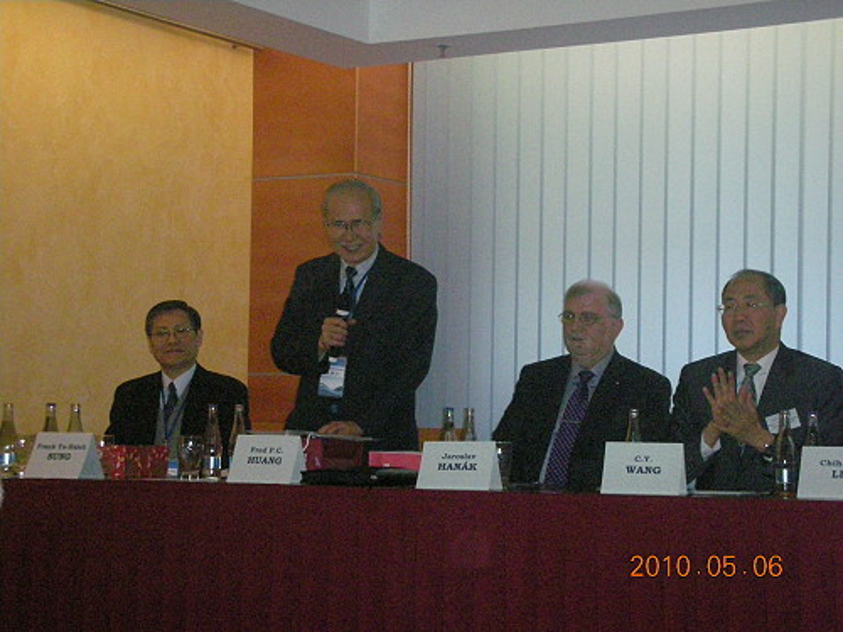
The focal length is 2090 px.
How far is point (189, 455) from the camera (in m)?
6.159
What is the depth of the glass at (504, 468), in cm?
572.6
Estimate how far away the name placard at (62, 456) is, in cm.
638.3
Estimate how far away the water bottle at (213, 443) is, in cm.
622.9
